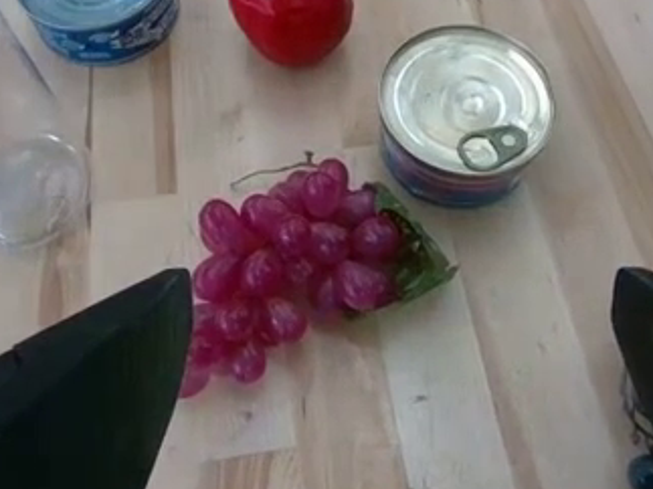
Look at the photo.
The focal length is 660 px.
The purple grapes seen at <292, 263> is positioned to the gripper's left.
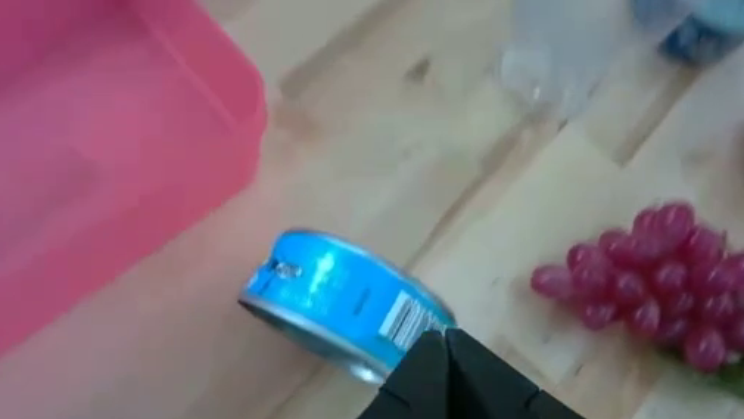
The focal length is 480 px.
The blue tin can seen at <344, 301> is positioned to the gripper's left.
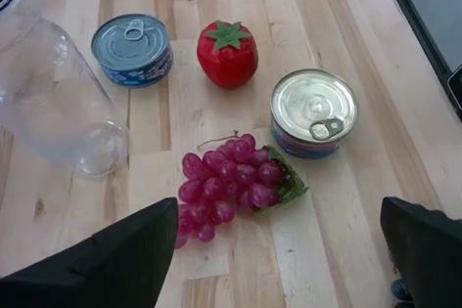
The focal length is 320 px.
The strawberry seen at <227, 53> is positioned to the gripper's left.
